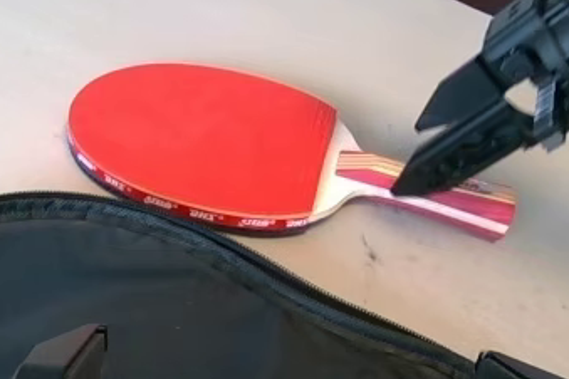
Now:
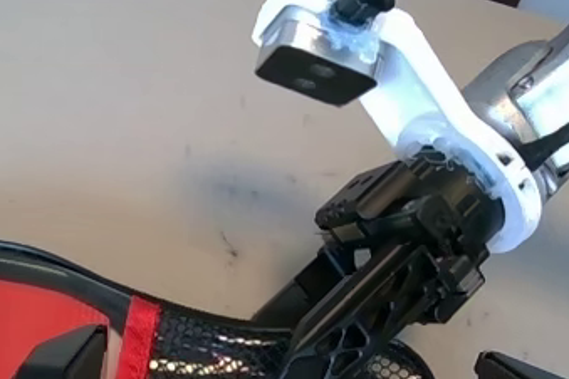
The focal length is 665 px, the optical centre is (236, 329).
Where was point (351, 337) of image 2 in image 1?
moved
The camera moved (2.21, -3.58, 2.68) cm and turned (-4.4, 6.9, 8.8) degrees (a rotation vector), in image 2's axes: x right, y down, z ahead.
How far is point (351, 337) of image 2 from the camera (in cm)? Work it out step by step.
Same point in image 1: it moved, so can't triangulate
Depth ~ 24.3 cm
